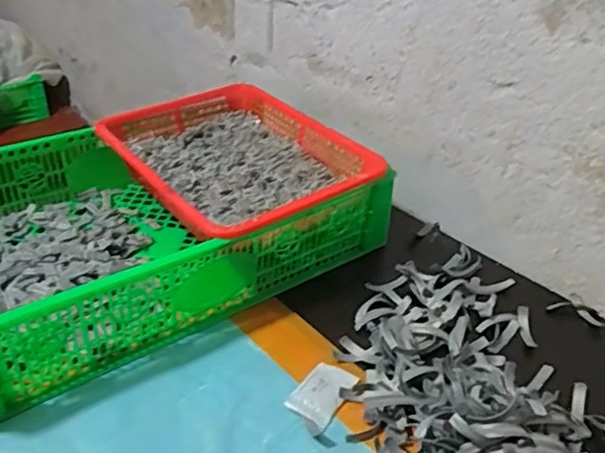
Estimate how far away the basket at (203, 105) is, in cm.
70.4
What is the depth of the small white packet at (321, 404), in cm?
51.3
